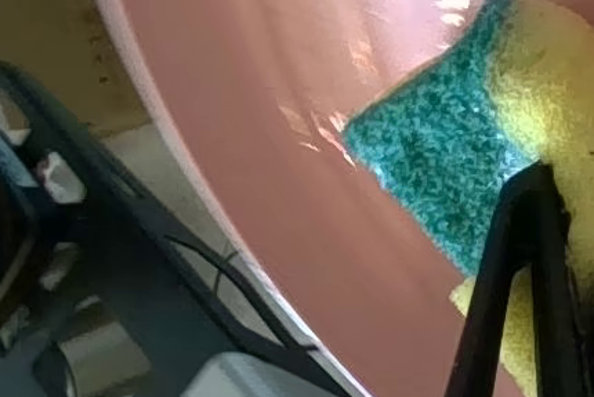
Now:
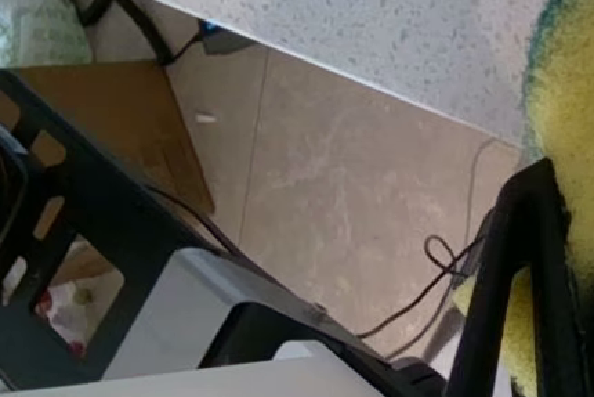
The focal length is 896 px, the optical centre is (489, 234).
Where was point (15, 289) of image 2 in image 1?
[16, 336]
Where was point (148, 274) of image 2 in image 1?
[180, 370]
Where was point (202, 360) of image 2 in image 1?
out of view
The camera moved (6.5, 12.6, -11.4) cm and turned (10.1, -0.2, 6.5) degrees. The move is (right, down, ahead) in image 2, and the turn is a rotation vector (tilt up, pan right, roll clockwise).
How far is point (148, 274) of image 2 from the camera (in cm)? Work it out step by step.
In image 1: (180, 370)
Lens distortion: small
Without the rotation = (180, 370) rotated by (-10.1, 0.2, -6.5) degrees = (196, 574)
Parallax in y = 574 - 274 = 300 px
Pixels from centre = 574 - 234 = 340 px
Depth = (focal length * move down - pixels from centre * move ahead) / parallax = (896 * 12.6 - 340 * (-11.4)) / 300 = (11289.6 - (-3876)) / 300 = 15165.6 / 300 = 50.6 cm
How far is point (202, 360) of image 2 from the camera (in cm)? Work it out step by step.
In image 1: out of view, so can't triangulate
Estimated depth: about 48.2 cm
